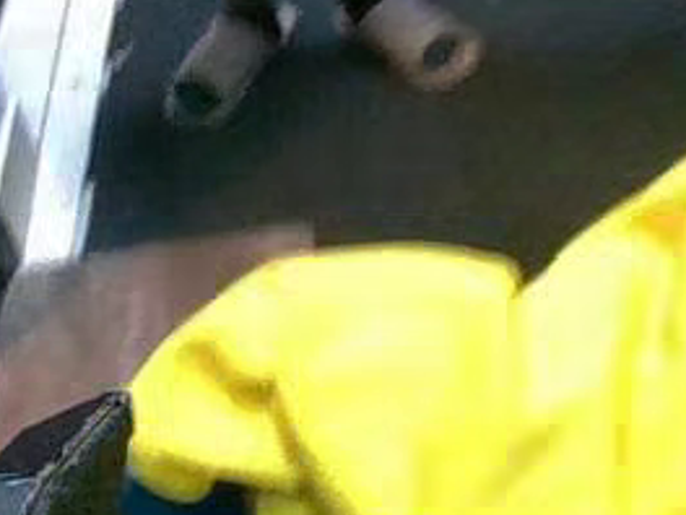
Query: From where this photo was taken, how far away is the yellow garment seen at (562, 485)? Report lengths in centimetres.
Result: The camera is 33.7cm from the yellow garment seen at (562, 485).
Query: How far from the yellow garment seen at (562, 485) is the spot at (216, 456)? Report lengths in centimetres.
Result: Best guess: 12.3cm.
Query: Depth estimate for the spot at (216, 456), please. Report lengths in centimetres.
Result: The depth is 38.1cm.
